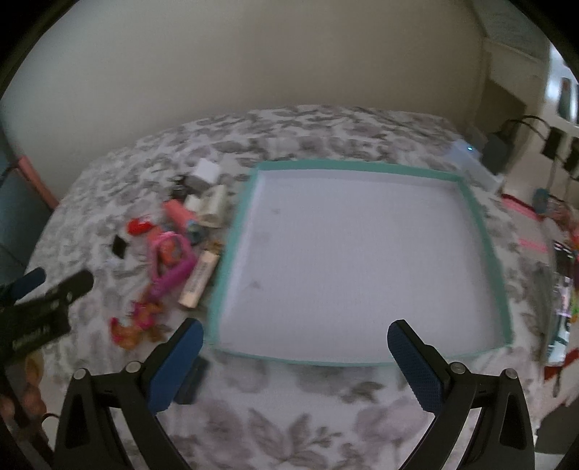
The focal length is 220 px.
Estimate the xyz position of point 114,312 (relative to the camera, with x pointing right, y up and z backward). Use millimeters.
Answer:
(-239, -77, -220)

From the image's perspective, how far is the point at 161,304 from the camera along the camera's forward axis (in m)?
0.217

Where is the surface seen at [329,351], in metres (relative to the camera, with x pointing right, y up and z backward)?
(0.031, -0.084, -0.179)

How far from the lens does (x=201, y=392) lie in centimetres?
16.8

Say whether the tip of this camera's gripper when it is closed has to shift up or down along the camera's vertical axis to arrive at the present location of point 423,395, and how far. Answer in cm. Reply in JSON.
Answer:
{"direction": "down", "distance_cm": 1.8}

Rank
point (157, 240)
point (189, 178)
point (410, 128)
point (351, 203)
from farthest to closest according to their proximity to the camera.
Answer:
point (410, 128), point (189, 178), point (351, 203), point (157, 240)

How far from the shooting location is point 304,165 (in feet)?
0.892

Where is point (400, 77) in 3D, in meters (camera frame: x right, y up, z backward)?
(0.252, 0.421, -0.355)

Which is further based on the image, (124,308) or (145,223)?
(145,223)

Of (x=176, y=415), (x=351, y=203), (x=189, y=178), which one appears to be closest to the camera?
(x=176, y=415)

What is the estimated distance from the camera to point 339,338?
184mm

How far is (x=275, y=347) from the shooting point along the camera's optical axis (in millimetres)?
187

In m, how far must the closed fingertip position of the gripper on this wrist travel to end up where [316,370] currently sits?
0.079

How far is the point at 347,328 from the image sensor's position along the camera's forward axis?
0.615 feet

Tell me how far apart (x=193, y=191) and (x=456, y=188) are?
1.274 feet

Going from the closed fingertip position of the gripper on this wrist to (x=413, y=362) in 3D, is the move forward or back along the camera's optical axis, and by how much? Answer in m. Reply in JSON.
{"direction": "back", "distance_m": 0.055}

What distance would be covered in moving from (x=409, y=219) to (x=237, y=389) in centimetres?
25.8

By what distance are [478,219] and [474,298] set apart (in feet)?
0.345

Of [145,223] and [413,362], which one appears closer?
[413,362]

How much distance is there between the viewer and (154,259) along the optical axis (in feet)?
0.709

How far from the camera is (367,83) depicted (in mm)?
390

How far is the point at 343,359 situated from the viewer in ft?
0.572

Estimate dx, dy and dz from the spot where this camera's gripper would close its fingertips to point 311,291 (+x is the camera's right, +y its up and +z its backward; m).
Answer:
(0.015, 0.001, -0.080)

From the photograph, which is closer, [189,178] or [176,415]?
[176,415]

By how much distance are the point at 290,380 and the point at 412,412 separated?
0.381ft

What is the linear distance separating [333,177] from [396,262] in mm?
139

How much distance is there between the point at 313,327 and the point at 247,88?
55.1 centimetres
